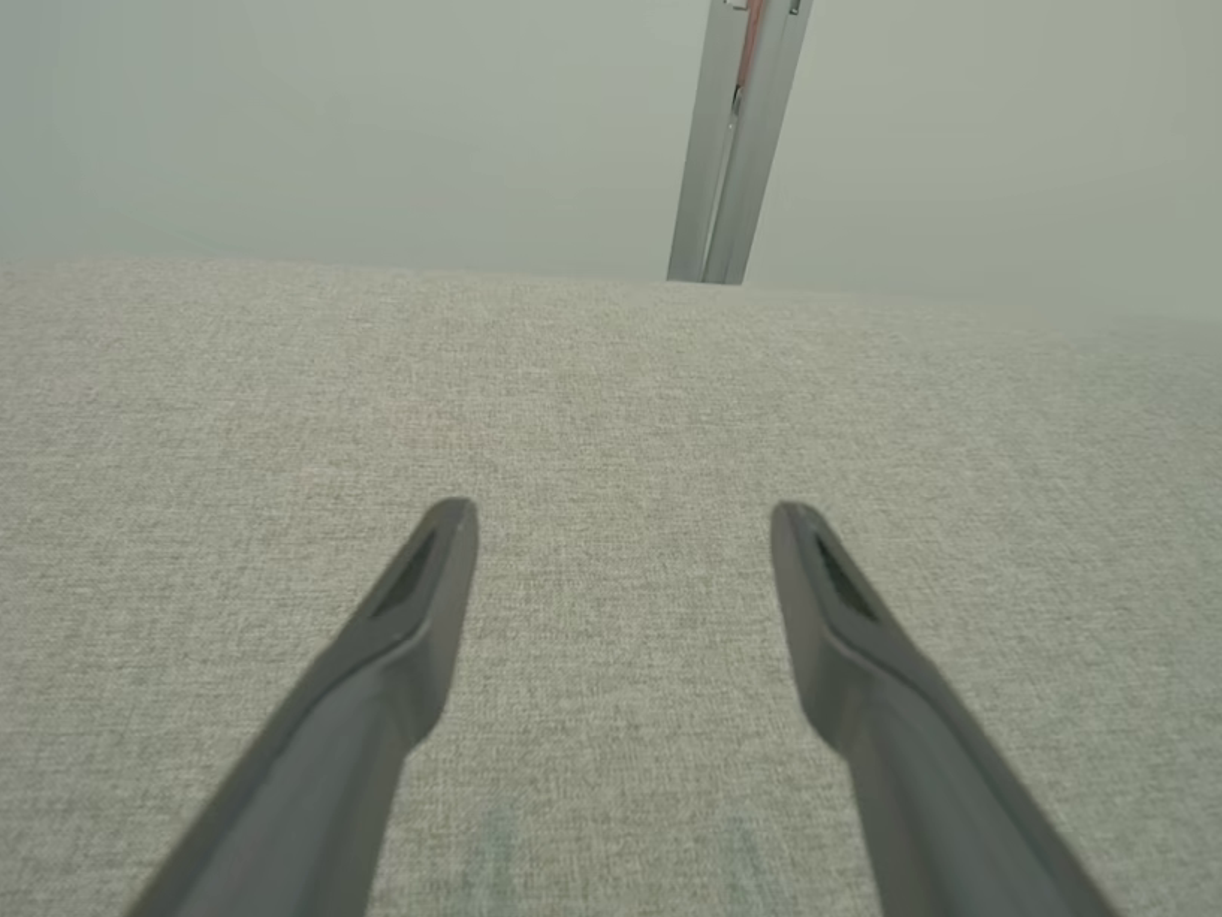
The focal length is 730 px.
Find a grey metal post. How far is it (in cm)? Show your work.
Pixel: (736, 120)
Opposite edges: (693, 117), (780, 131)
Size in the image = √((780 − 693)² + (131 − 117)²) = 88 px
True size ≈ 7.6 cm
Distance from the camera = focal length × true size / size in the image = 730 × 7.6 / 88 = 63.0 cm
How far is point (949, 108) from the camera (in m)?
0.610
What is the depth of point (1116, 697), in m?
0.182
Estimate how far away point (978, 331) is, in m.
0.364
